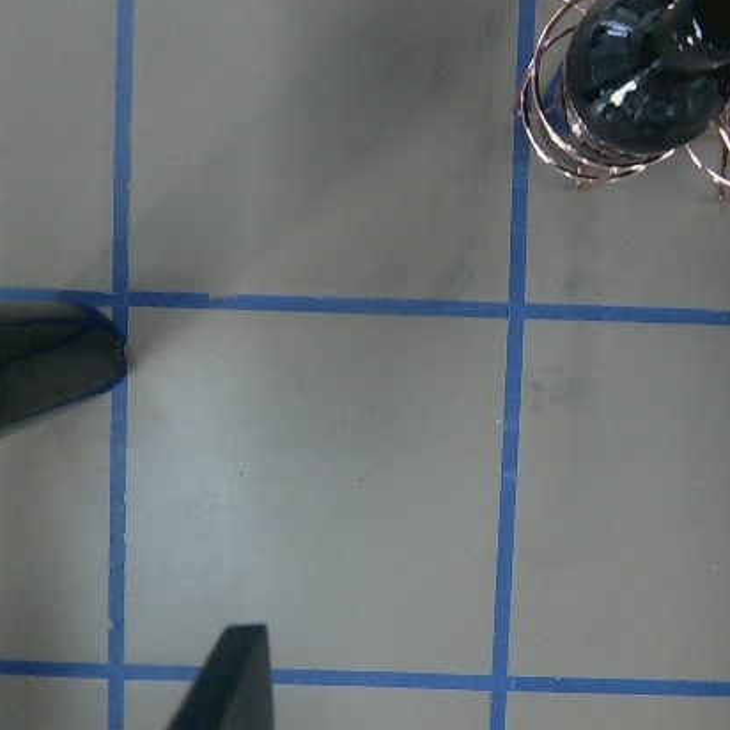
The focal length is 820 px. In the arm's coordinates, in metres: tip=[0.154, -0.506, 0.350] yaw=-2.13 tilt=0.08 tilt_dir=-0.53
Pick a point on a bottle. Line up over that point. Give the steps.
Bottle: pixel (652, 52)
Spot straight below the gripper: (477, 419)
Error right in the picture ≈ 0.065 m
Error up in the picture ≈ 0.161 m
Picture right, in the arm's axes = (cos(yaw), sin(yaw)) = (cos(-2.13), sin(-2.13)) = (-0.531, -0.848)
Picture up, in the arm's axes = (-sin(yaw), cos(yaw)) = (0.848, -0.531)
Move = error right · picture right + error up · picture up = 0.065 · (-0.531, -0.848) + 0.161 · (0.848, -0.531) = (0.102, -0.141) m
Goal = tip + move = (0.154, -0.506) + (0.102, -0.141) = (0.256, -0.647) m
Distance to move = √(0.102² + (-0.141)²) = 0.174 m
Lined up already (within 0.02 m)? 0.174 ≥ 0.02, so no
